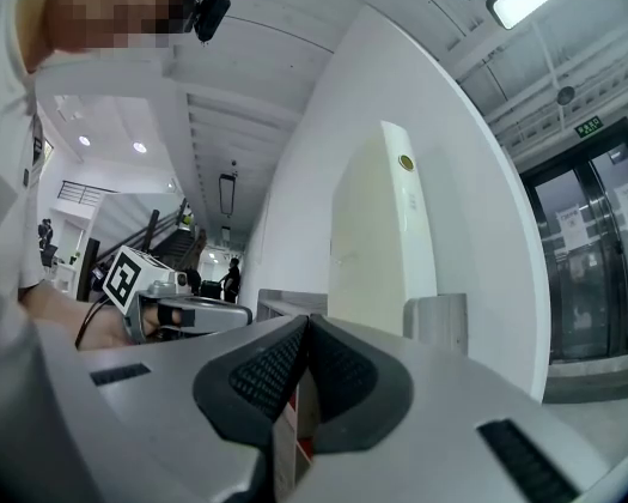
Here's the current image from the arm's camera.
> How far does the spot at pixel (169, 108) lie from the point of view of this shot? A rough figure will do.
I'd say 107cm.
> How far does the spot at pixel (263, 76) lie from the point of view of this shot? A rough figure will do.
I'd say 105cm.
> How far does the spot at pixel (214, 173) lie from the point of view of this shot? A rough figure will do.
I'd say 244cm.
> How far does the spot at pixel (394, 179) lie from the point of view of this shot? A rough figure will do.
I'd say 21cm.
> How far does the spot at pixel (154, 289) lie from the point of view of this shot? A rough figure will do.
I'd say 18cm.
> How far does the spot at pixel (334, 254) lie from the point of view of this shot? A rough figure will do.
I'd say 40cm.
